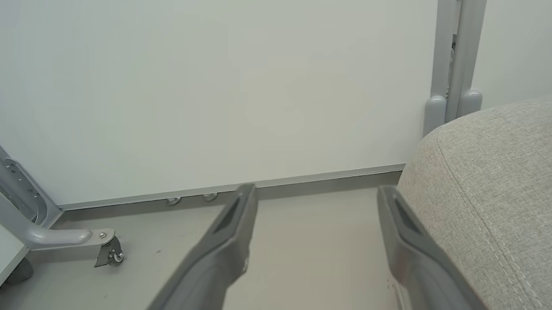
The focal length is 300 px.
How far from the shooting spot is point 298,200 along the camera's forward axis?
0.748 metres

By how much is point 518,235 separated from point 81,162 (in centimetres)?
82.4

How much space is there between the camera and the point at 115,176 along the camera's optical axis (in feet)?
2.467

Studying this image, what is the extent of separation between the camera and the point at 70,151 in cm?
71.8

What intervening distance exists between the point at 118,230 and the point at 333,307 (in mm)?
604

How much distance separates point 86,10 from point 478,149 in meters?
0.621

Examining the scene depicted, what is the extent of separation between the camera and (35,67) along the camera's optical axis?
60.6cm

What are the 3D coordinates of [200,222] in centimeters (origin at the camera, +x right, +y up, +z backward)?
(-18.6, -17.0, -76.7)

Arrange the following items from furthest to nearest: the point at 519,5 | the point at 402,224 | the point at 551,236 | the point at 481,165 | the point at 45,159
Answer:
the point at 45,159
the point at 519,5
the point at 481,165
the point at 551,236
the point at 402,224

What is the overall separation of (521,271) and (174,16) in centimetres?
57.1

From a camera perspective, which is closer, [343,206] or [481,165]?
[481,165]

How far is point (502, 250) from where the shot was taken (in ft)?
0.625

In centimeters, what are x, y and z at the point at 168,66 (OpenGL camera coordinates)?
(-19.7, 16.2, -58.3)

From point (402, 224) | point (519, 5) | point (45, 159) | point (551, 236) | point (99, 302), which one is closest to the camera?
point (402, 224)

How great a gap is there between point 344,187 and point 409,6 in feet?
1.395

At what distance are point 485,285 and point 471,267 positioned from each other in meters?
0.017

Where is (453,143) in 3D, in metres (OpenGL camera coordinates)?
(0.181, 0.012, -0.292)

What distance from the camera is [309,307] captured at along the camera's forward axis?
0.518m

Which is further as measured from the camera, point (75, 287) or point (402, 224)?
point (75, 287)

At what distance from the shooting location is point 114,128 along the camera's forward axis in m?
0.672

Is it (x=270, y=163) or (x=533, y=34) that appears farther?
(x=270, y=163)

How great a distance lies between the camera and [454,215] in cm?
24.0

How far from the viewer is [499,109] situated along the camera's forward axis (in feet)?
1.006
